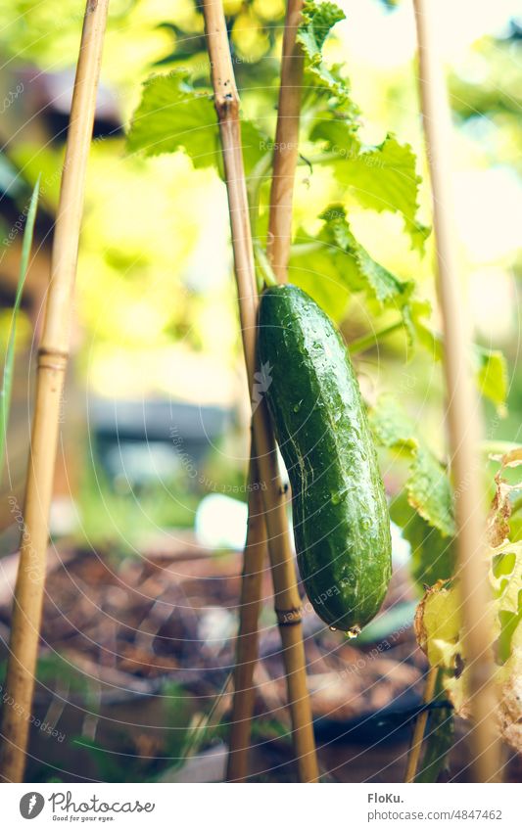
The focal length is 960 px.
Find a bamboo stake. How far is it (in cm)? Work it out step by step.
Position in the image: (247, 636)
Opposite edges: (238, 780), (253, 448)
Size in pixels = √((253 − 238)² + (780 − 448)²) = 332 px
Real size ≈ 16.3 cm
Depth = focal length × real size ÷ size in pixels = 960 × 16.3 ÷ 332 = 47.1 cm
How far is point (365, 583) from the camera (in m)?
0.427
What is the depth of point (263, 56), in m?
0.702
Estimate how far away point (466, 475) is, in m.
0.415
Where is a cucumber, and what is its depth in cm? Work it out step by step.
Position in the image: (325, 458)
Opposite edges: (287, 285), (360, 628)
Size in pixels = √((360 − 287)² + (628 − 285)²) = 351 px
Real size ≈ 16.1 cm
Depth = focal length × real size ÷ size in pixels = 960 × 16.1 ÷ 351 = 44.0 cm
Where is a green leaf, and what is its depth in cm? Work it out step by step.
Position in the image: (420, 467)
Opposite edges: (380, 397), (452, 534)
Size in pixels = √((452 − 380)² + (534 − 397)²) = 155 px
Real size ≈ 8.7 cm
Depth = focal length × real size ÷ size in pixels = 960 × 8.7 ÷ 155 = 53.9 cm
